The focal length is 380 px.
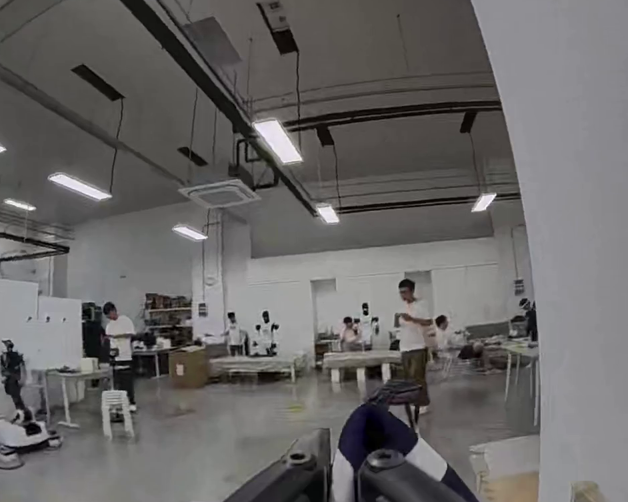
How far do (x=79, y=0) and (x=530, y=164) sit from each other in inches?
223.96

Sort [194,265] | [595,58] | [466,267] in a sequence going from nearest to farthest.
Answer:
[595,58] → [466,267] → [194,265]

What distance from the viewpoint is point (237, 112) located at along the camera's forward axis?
4222 millimetres

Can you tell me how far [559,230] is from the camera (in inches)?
36.06

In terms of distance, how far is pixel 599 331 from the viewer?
2.288 ft

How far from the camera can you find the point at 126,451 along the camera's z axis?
133.30 inches

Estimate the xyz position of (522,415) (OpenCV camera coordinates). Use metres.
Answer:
(2.341, 1.858, 3.593)

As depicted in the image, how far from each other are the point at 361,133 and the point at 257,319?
479.8 centimetres

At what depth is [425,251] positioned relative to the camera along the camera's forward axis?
8.042 metres

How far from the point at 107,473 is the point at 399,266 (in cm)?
673.3

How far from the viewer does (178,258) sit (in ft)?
29.943

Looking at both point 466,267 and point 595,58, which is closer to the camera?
point 595,58

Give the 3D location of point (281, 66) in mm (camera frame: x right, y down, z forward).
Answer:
(-595, -3112, 5950)

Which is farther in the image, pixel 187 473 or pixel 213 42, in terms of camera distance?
pixel 213 42

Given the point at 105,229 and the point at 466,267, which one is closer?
the point at 466,267

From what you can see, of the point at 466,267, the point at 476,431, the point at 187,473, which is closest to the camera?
the point at 187,473

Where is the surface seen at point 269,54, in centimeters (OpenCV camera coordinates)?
(-75.7, -318.3, 562.3)

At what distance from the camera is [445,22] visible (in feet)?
15.805

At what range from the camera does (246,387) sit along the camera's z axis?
23.831 feet

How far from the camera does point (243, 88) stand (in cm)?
648.2

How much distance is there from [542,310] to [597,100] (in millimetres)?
720

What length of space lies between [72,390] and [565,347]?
6787 mm

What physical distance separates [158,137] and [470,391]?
7.936 meters
